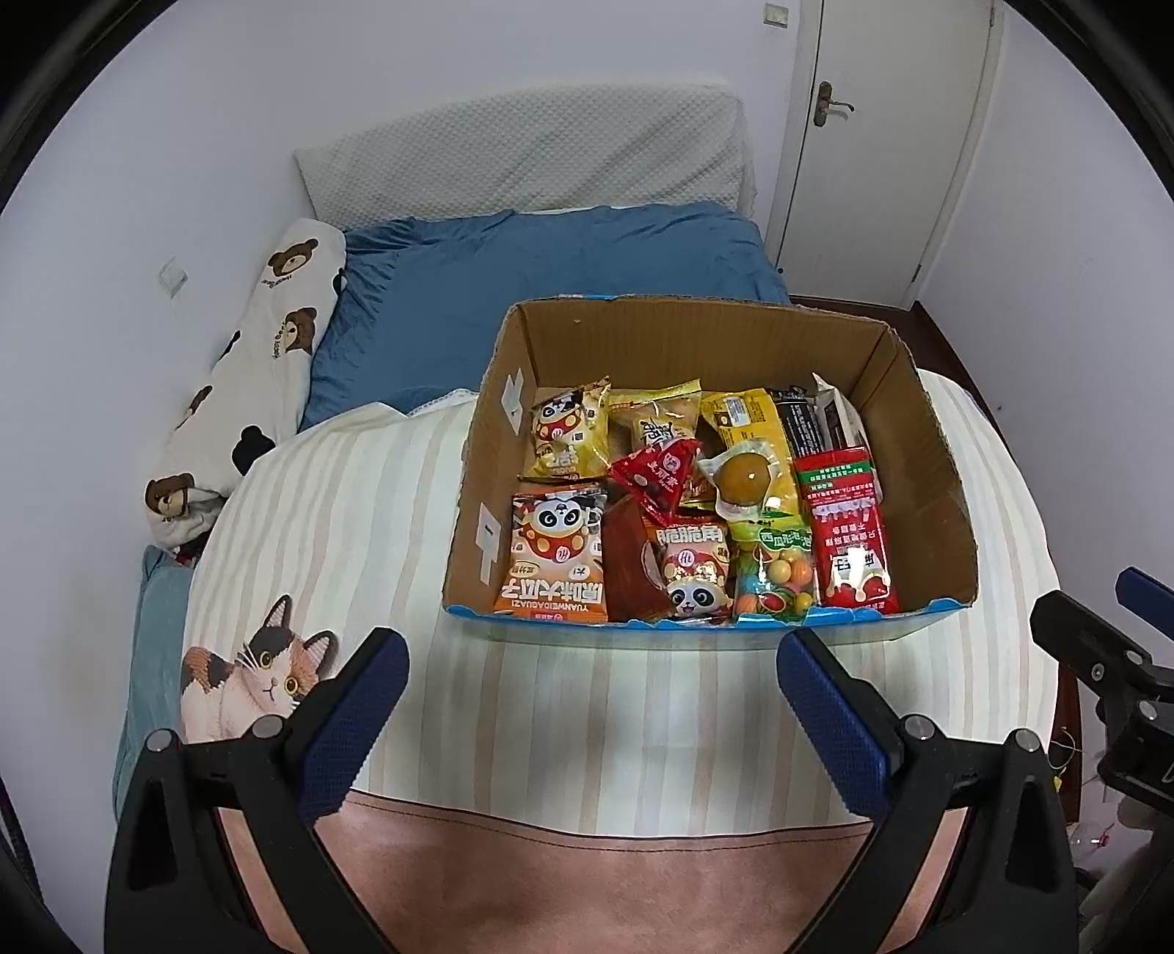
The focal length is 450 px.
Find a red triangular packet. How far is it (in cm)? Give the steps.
Location: (657, 478)
Opposite edges: (615, 461), (686, 485)
Apparent size = sqrt((686 - 615)^2 + (485 - 461)^2) = 75 px
True size: about 5.5 cm
Depth = focal length * true size / apparent size = 450 * 5.5 / 75 = 33.0 cm
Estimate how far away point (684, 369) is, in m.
0.396
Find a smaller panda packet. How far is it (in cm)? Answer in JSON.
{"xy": [690, 569], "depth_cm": 29.8}
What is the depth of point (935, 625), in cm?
28.8
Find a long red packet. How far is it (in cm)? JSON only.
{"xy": [852, 540], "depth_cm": 29.1}
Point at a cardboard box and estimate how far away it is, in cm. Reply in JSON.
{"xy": [932, 470], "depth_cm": 27.0}
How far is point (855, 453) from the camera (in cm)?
30.6
